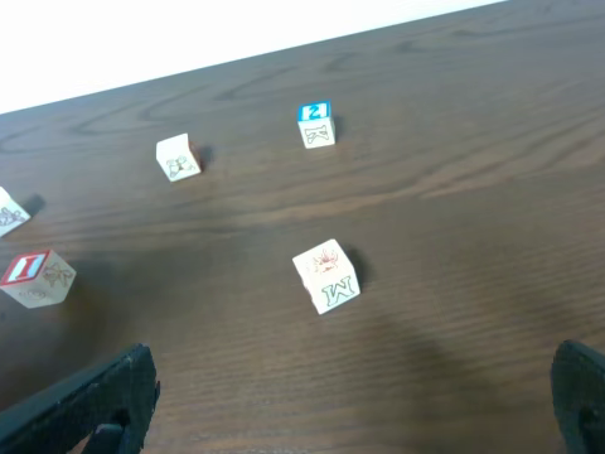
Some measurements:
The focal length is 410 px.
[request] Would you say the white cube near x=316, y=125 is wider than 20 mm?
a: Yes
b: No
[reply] a
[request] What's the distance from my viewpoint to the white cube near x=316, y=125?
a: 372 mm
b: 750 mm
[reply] a
